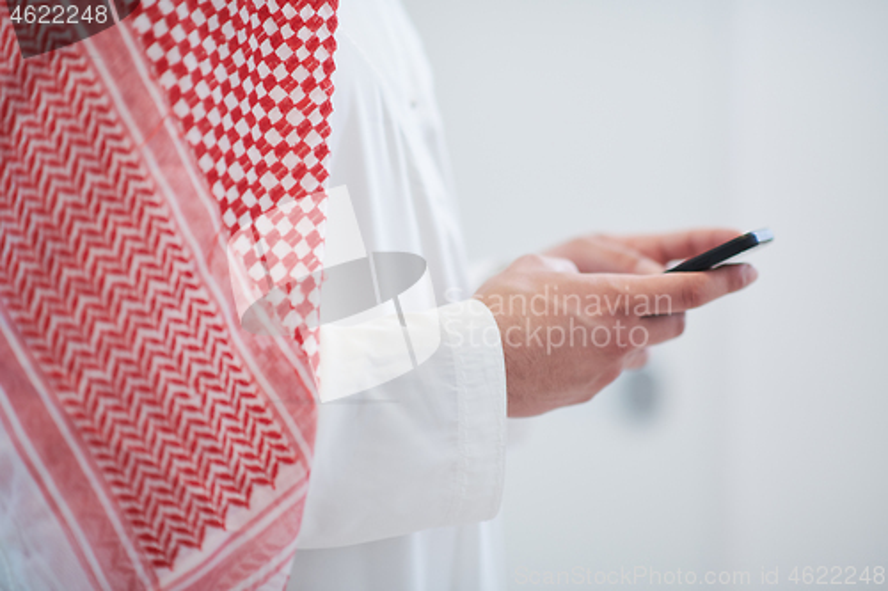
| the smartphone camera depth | 353mm |
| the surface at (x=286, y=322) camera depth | 274mm |
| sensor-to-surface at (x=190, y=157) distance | 260mm |
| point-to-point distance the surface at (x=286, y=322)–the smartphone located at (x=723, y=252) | 240mm |
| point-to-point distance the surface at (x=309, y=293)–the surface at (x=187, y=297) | 51mm |
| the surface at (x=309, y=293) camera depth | 282mm |
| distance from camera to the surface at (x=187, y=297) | 257mm |
